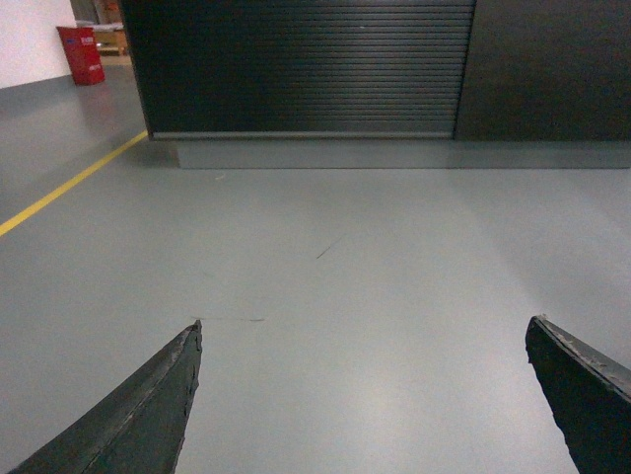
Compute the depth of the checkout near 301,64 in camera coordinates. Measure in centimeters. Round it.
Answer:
I'd estimate 155 centimeters.
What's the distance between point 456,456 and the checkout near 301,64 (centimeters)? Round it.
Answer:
They're about 142 centimeters apart.
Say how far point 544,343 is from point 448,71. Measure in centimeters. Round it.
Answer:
I'd say 168 centimeters.
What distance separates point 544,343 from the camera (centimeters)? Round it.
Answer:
I'd say 9 centimeters.
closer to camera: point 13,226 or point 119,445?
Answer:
Point 119,445.
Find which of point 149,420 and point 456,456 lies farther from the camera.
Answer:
Point 456,456 is farther.
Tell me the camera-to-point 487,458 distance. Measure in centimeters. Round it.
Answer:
Close to 67 centimeters.
